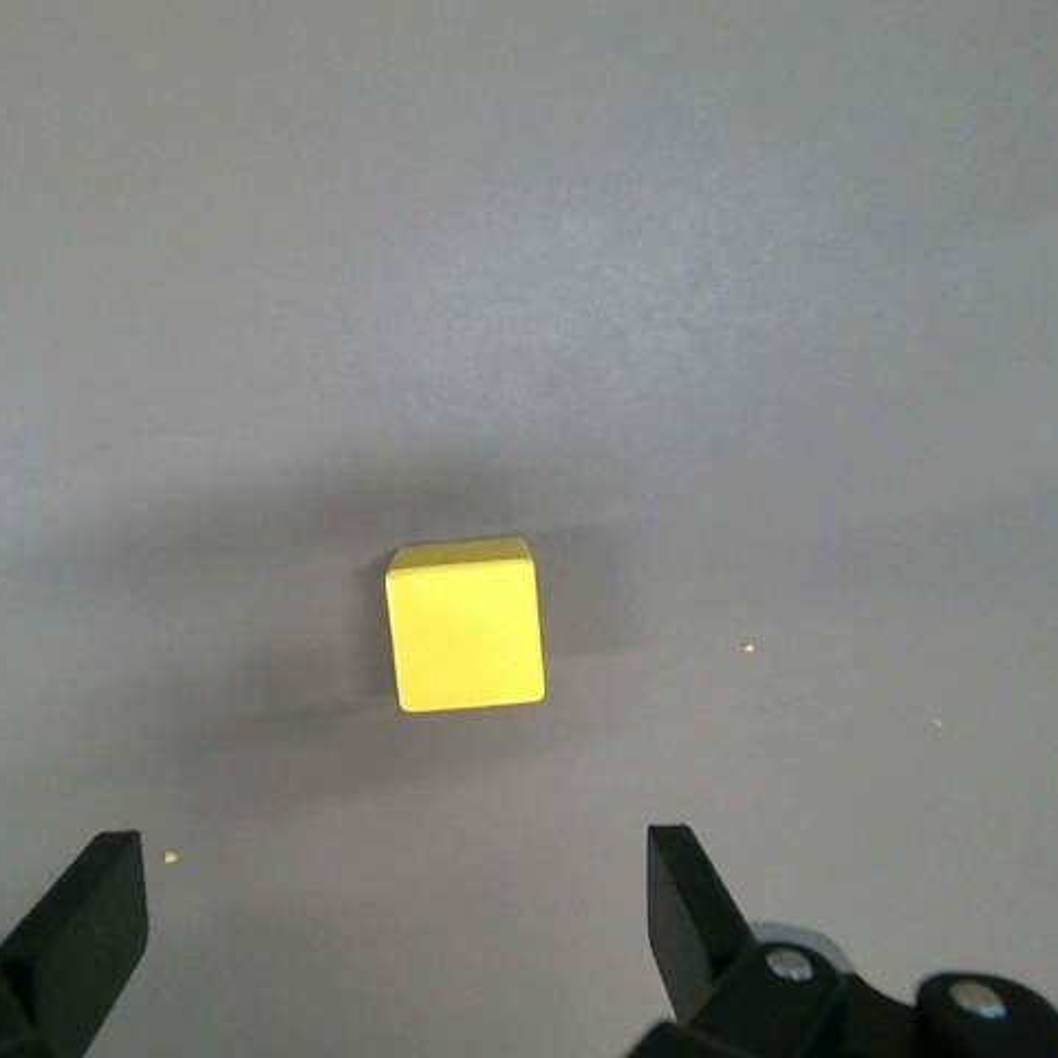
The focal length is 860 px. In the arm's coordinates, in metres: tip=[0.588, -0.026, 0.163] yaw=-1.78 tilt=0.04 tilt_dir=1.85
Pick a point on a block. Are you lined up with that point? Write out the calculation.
Block: at (463, 627)
Spot straight below the gripper: (429, 663)
Offset right in the image ≈ 0.012 m
Offset up in the image ≈ 0.013 m
Image right, in the arm's axes = (cos(yaw), sin(yaw)) = (cos(-1.78), sin(-1.78)) = (-0.208, -0.978)
Image up, in the arm's axes = (-sin(yaw), cos(yaw)) = (0.978, -0.208)
Move = offset right × image right + offset up × image up = 0.012 × (-0.208, -0.978) + 0.013 × (0.978, -0.208) = (0.010, -0.014) m
New position = tip + move = (0.588, -0.026) + (0.010, -0.014) = (0.598, -0.040) m
Length of the move = √(0.010² + (-0.014)²) = 0.017 m
Lined up (within 0.02 m)? 0.017 < 0.02, so yes
